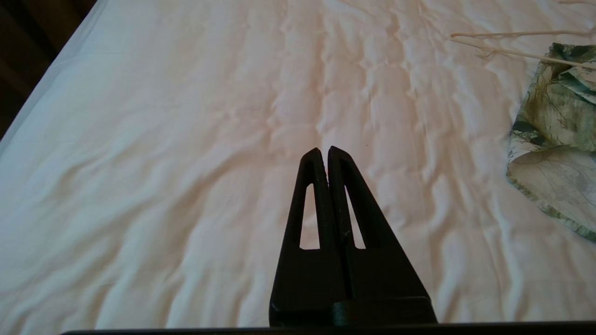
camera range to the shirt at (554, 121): 39cm
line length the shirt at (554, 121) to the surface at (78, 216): 58cm
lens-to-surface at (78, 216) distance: 31cm
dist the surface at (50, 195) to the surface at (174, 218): 14cm
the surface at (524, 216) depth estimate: 32cm
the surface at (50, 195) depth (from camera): 33cm
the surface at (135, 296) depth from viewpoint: 28cm
